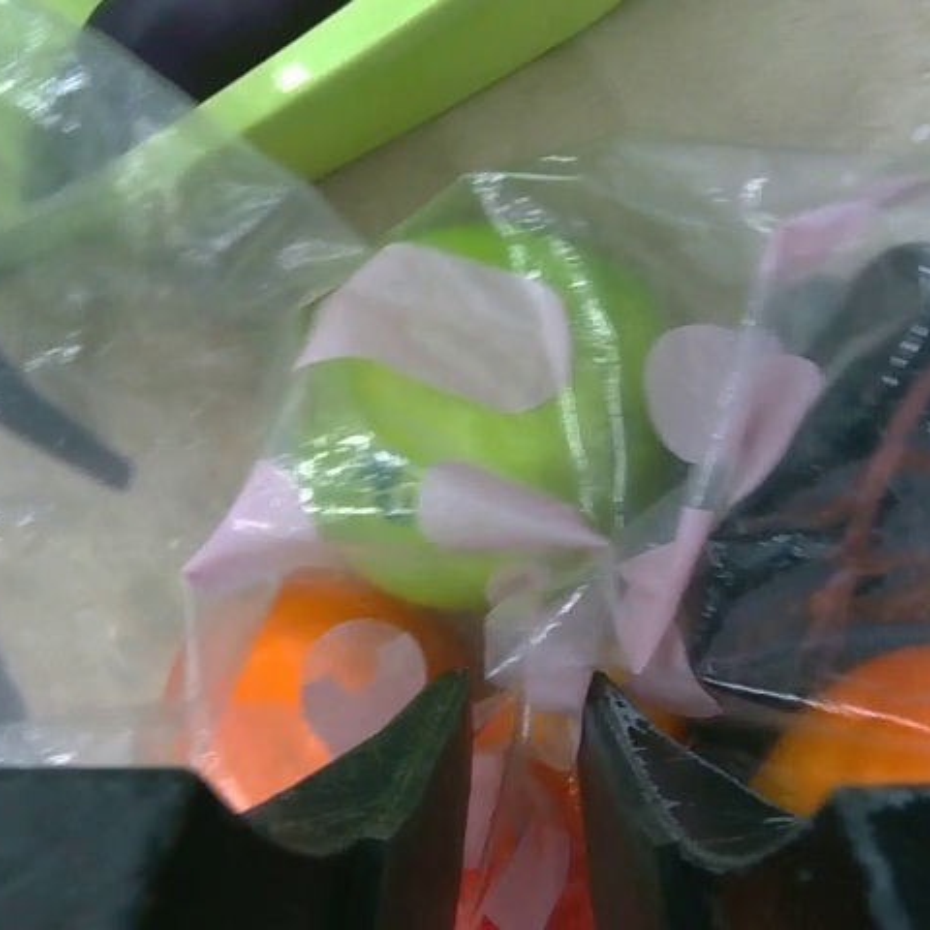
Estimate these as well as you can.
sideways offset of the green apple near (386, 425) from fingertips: 19 millimeters left
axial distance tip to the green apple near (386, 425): 17 millimeters
